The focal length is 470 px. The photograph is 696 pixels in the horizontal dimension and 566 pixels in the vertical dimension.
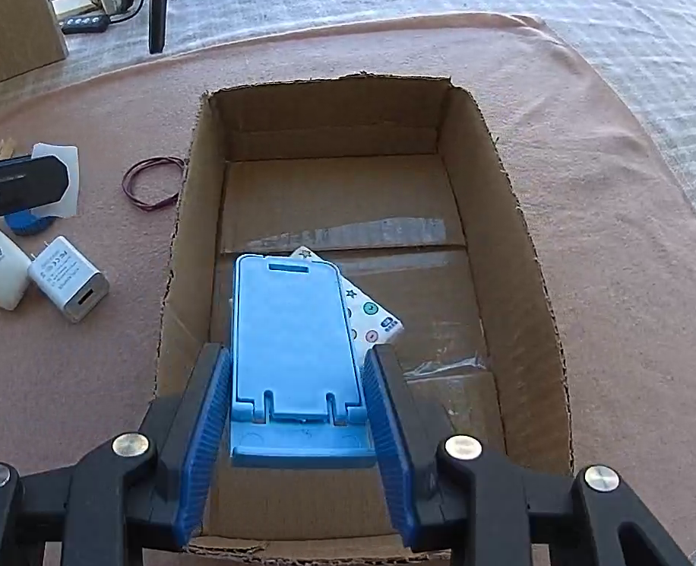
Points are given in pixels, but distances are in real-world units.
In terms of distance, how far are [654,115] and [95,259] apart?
51.2 centimetres

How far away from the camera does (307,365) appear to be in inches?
4.95

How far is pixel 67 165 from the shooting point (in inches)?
6.47

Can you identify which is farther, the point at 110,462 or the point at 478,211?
the point at 478,211

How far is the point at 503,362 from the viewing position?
238mm

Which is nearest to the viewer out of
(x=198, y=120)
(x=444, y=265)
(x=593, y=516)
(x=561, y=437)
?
(x=593, y=516)

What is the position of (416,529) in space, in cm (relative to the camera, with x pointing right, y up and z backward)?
(1.2, -4.1, -7.1)

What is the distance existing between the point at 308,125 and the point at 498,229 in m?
0.142

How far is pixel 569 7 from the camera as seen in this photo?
48.1 cm

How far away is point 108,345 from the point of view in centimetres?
25.2

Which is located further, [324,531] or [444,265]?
[444,265]

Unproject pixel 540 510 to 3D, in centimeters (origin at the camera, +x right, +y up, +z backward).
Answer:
(3.5, -4.0, -7.1)

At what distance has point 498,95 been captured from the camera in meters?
0.370

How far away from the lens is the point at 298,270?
0.152 meters

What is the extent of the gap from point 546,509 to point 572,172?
1.036 ft

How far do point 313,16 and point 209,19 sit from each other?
0.374 ft

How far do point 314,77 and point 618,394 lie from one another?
335 millimetres

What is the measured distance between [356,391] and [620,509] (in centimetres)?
7.4

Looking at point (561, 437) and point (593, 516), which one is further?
point (561, 437)

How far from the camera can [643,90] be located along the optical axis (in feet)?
1.316

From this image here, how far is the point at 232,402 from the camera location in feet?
0.372

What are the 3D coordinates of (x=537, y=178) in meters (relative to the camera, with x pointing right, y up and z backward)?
(0.142, 0.074, -0.325)

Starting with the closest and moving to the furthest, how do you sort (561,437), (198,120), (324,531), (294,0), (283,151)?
(561,437) → (324,531) → (198,120) → (283,151) → (294,0)
